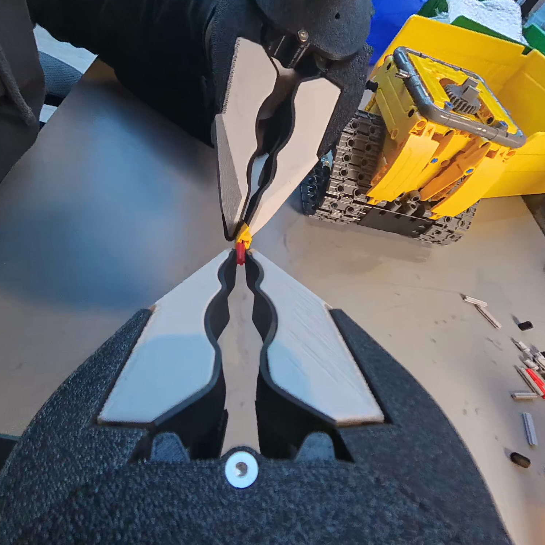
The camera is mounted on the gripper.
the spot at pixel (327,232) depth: 28.1 cm
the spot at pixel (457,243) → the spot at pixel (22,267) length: 40.0 cm
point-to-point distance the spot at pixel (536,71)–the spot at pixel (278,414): 67.9 cm
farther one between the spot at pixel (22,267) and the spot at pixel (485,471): the spot at pixel (485,471)
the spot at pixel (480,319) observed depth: 29.3 cm
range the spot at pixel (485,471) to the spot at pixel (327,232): 20.9 cm
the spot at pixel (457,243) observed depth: 34.6 cm
